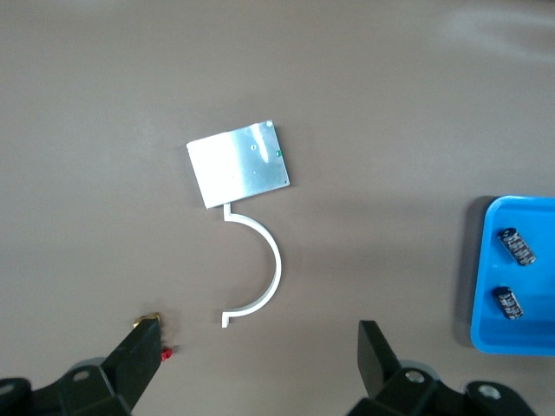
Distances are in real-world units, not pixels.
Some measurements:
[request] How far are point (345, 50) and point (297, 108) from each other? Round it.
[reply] ~12 cm
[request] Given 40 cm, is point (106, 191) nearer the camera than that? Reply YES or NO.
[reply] NO
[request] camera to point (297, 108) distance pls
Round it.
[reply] ~53 cm
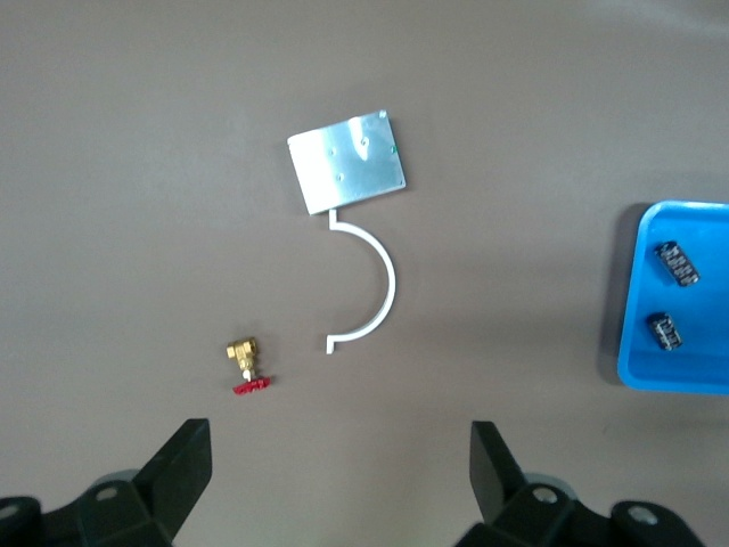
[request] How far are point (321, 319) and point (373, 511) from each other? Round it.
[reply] ~31 cm
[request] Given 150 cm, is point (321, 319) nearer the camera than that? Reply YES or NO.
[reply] YES
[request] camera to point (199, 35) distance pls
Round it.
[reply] ~57 cm
